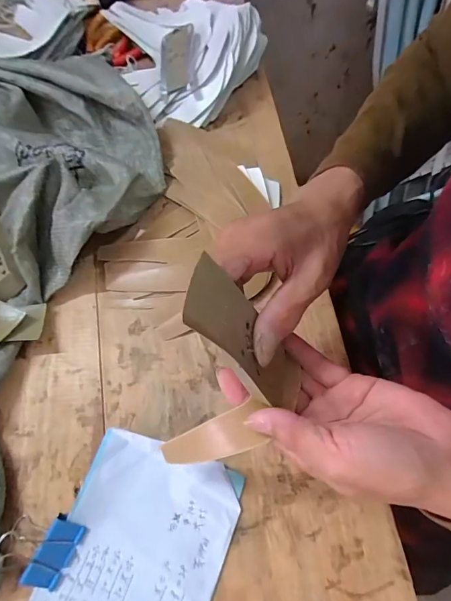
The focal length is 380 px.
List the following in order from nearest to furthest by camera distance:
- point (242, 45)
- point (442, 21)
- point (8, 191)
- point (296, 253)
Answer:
1. point (296, 253)
2. point (442, 21)
3. point (8, 191)
4. point (242, 45)

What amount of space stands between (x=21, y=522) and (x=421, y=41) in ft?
1.755

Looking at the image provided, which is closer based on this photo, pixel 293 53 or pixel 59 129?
pixel 59 129

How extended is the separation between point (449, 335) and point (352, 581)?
0.694 feet

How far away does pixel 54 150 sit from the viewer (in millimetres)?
418

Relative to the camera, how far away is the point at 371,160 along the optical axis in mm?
281

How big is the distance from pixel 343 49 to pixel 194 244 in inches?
31.65

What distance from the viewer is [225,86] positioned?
0.466 metres

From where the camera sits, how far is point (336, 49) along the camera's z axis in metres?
0.917

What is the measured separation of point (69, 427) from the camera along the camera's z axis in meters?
0.346

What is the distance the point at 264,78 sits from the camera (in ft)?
1.714

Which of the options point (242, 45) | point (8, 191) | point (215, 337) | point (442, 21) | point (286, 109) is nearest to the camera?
point (215, 337)

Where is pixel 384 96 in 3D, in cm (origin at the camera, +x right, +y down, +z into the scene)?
(13.0, -16.3, 31.5)

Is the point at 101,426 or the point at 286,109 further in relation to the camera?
the point at 286,109

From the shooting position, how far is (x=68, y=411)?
352mm

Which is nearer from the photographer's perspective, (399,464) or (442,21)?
(399,464)

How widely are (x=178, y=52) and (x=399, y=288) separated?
0.409m

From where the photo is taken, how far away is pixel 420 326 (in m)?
0.278

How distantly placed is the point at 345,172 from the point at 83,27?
48.0 centimetres

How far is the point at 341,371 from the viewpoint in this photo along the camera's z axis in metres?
0.243

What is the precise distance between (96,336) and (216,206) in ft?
0.609

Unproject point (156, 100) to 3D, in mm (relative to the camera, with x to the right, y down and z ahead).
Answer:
(-84, -242, 490)

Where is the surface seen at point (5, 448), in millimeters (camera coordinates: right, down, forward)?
(-202, 137, 342)
